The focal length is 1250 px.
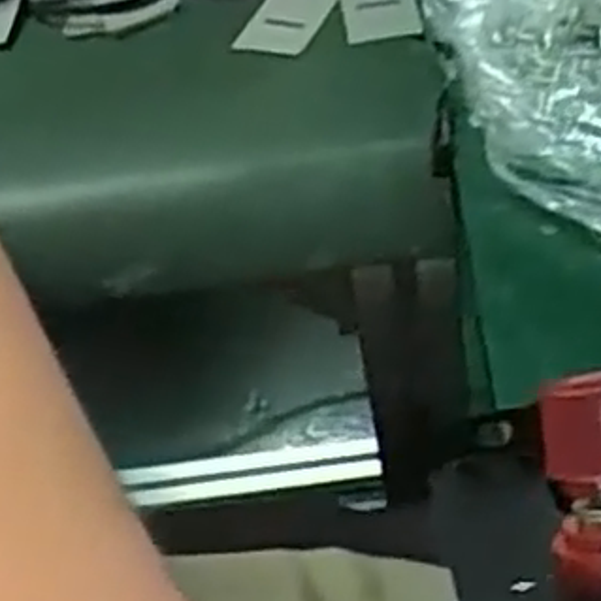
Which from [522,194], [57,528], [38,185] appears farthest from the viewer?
[38,185]

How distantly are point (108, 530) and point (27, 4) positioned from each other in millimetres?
281

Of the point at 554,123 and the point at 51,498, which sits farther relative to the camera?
the point at 554,123

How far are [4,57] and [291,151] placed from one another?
0.383 feet

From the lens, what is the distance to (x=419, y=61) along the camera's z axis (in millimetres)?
421

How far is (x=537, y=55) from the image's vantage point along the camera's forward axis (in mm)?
412

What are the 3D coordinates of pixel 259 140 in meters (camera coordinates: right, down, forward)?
(-0.013, -0.051, 0.408)

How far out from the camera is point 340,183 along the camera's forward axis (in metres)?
0.396

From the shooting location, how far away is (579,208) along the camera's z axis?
0.363 meters

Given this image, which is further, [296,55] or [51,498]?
[296,55]

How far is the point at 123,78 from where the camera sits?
438mm

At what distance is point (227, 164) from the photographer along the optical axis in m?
0.406

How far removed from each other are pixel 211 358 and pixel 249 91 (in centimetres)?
10.9

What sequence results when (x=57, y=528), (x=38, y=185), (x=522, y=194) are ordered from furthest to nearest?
(x=38, y=185) → (x=522, y=194) → (x=57, y=528)

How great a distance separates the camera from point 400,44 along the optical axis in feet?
1.395

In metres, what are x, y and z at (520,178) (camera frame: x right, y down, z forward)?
(0.066, -0.037, 0.375)

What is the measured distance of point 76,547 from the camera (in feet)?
0.765

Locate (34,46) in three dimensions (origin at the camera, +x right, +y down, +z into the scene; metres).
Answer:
(-0.093, -0.089, 0.456)

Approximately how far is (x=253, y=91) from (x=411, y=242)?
79 mm

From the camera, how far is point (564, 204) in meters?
0.364

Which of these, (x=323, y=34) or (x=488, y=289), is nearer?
(x=488, y=289)
